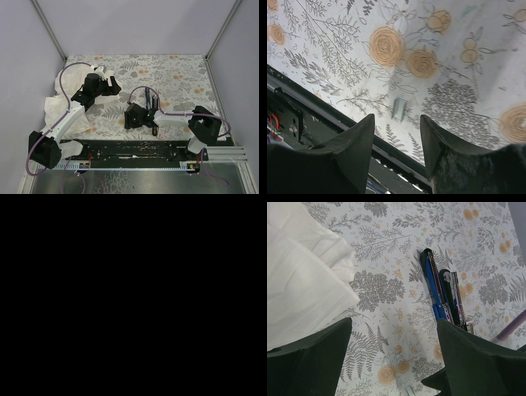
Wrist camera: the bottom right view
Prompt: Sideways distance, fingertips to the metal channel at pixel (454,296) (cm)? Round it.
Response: Right 15 cm

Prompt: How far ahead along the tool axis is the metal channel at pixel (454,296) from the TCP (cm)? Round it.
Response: 18 cm

